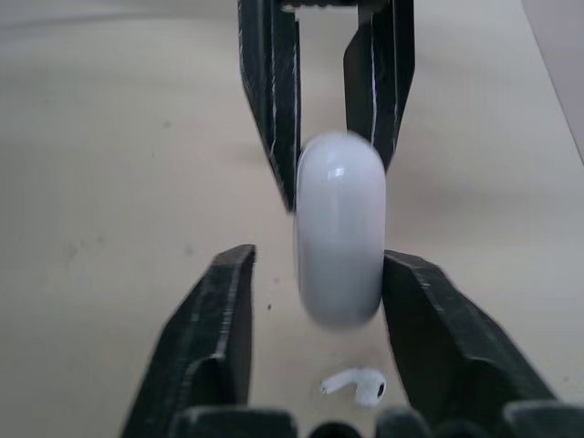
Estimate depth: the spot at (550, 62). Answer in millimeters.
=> Somewhere near 269 mm.
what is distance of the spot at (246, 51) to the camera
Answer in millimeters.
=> Roughly 95 mm from the viewpoint.
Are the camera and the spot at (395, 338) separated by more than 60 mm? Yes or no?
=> Yes
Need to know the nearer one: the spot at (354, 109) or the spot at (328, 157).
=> The spot at (328, 157), it seems.
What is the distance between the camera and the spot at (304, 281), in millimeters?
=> Maybe 90 mm.
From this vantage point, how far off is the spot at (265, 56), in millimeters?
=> The camera is 95 mm from the spot at (265, 56).
